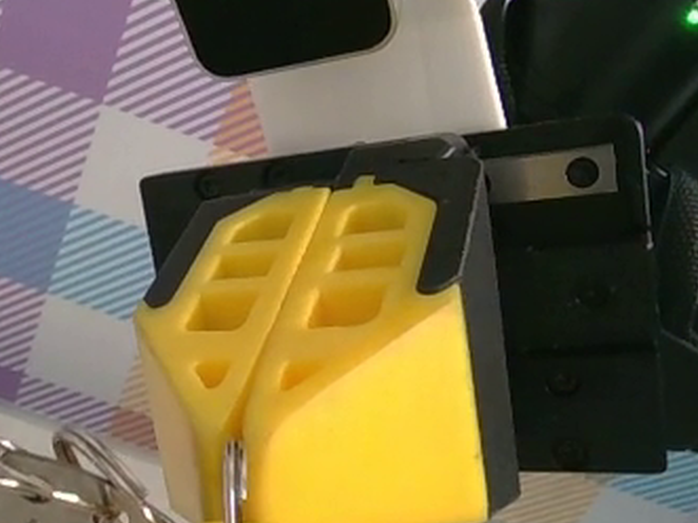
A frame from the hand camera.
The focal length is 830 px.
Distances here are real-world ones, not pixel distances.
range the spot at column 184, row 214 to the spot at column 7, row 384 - 61 centimeters
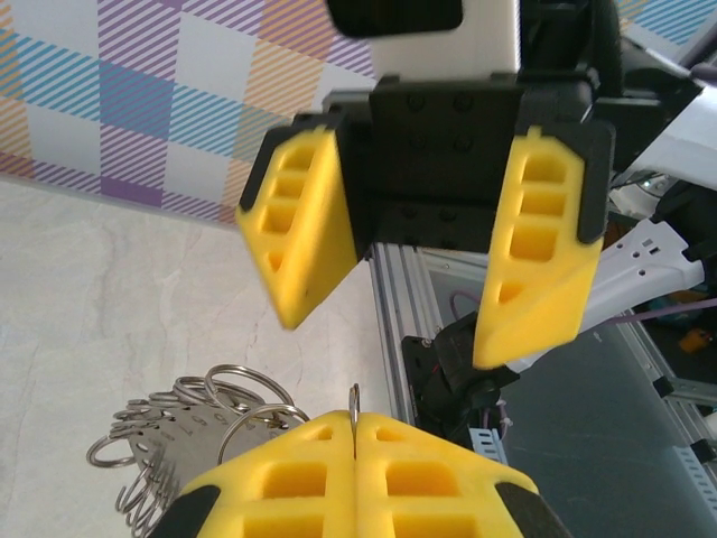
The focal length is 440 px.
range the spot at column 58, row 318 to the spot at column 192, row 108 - 31 centimeters
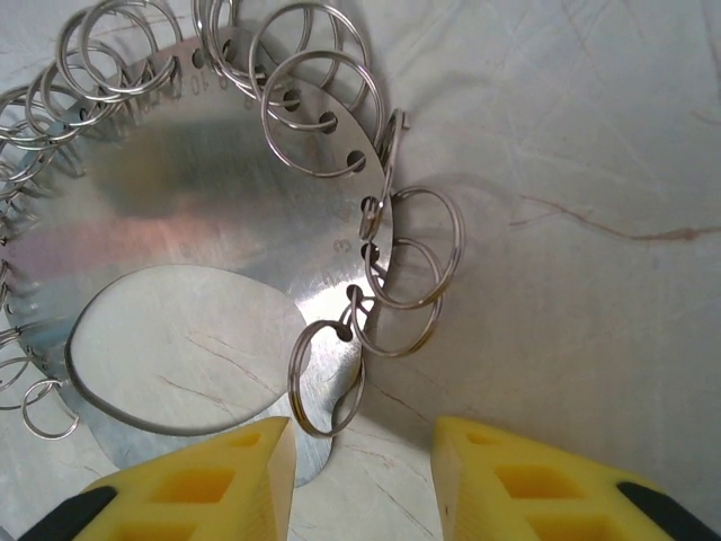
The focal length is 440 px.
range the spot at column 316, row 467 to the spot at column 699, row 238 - 9 centimeters
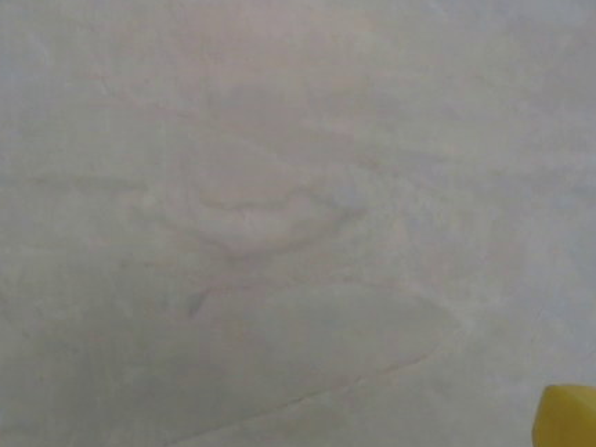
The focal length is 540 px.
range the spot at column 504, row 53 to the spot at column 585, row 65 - 5 centimeters
